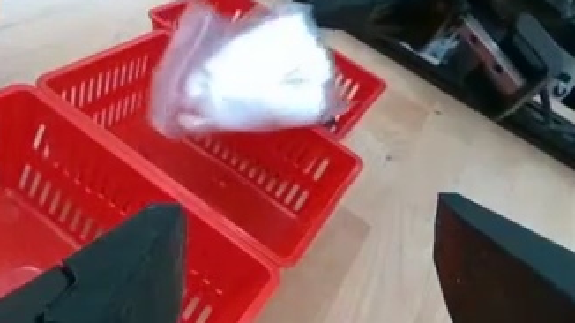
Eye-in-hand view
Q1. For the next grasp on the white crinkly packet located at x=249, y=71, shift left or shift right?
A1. My answer: left.

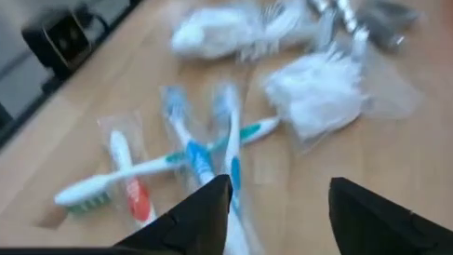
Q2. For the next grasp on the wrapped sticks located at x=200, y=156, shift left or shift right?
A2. My answer: left.

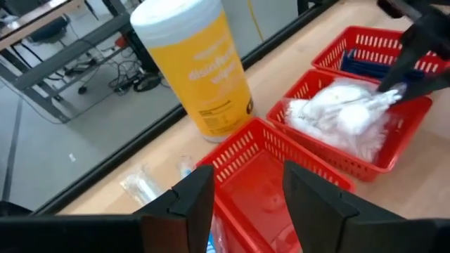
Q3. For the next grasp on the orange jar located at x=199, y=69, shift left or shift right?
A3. My answer: left.

